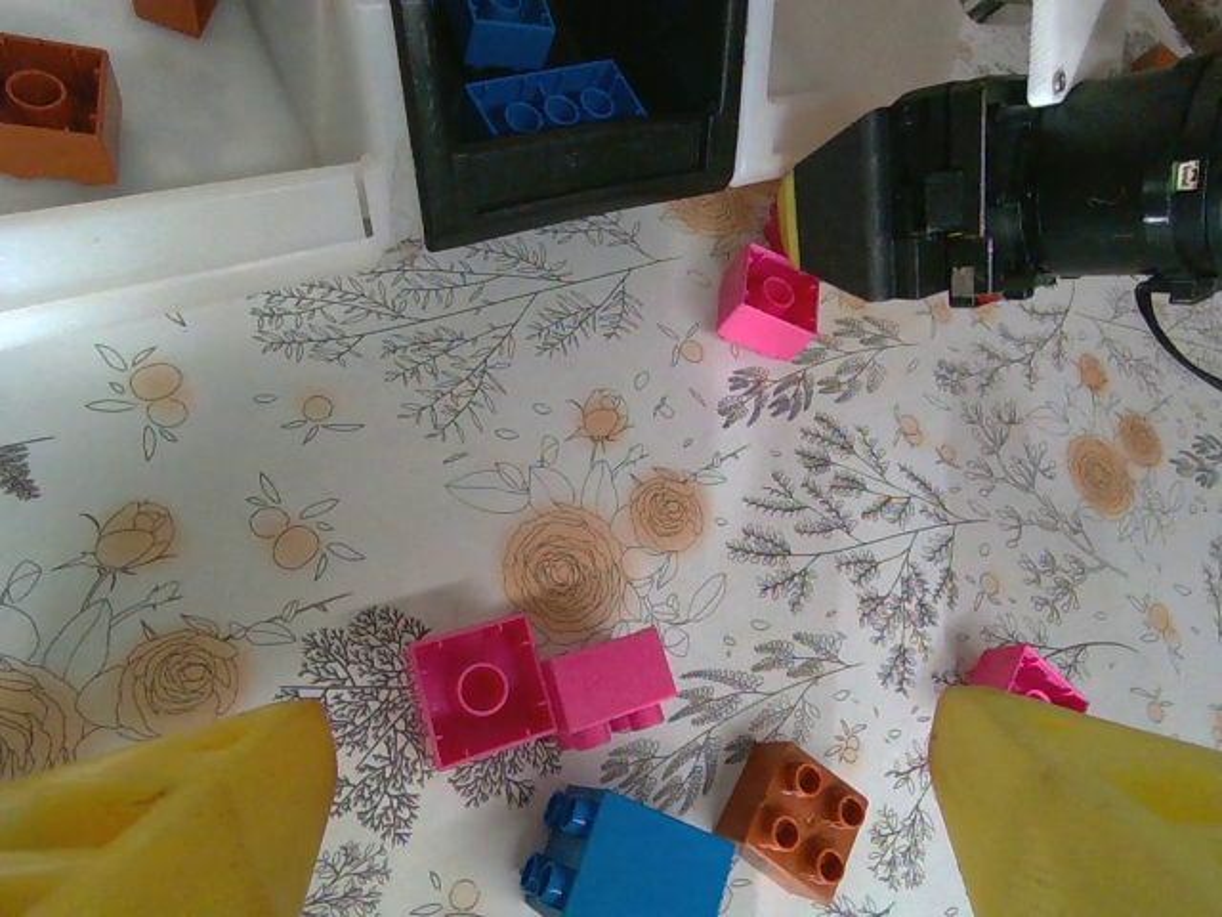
A scanner reads this picture one horizontal line at a time, beginning with the bottom line. Which of the blue brick at (617, 858) or the pink brick at (608, 688) does it reach first?
The blue brick.
If the photo is rotated 90 degrees clockwise, which ends up farther left: the blue brick at (617, 858) or the magenta brick at (770, 300)?
The blue brick.
